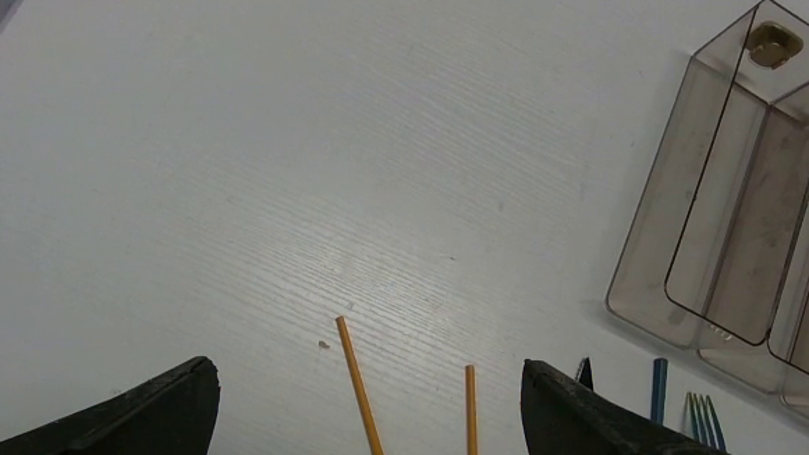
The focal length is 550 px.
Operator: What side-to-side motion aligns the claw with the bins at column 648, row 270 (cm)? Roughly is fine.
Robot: Around 19 cm right.
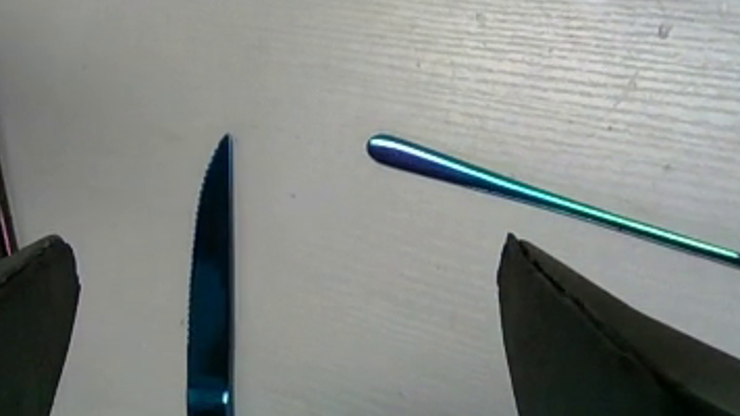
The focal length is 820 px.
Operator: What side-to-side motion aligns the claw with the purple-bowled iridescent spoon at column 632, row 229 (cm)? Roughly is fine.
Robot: Around 11 cm right.
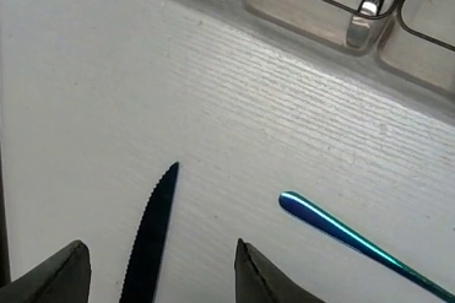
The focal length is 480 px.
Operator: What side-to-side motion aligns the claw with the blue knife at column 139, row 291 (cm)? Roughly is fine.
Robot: Around 2 cm left.
